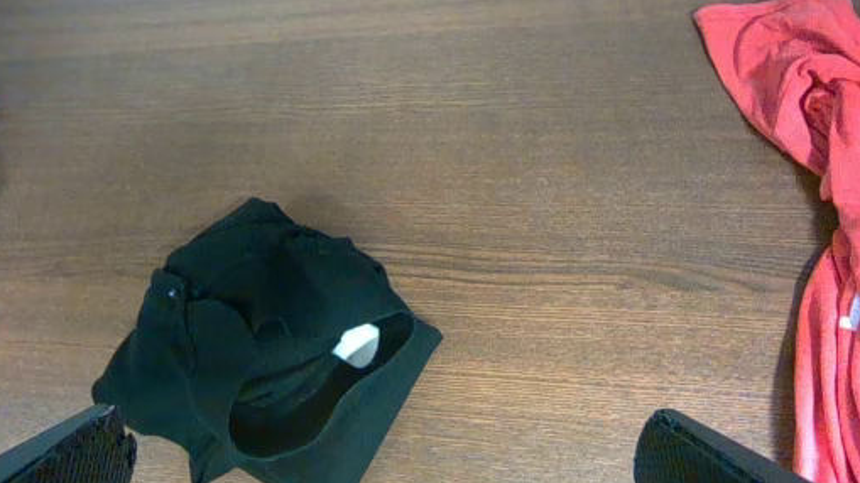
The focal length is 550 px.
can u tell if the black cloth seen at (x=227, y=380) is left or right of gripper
left
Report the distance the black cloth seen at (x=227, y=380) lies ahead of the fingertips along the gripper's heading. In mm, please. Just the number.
205
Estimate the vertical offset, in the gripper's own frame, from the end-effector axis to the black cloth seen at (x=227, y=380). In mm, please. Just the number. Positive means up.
-157
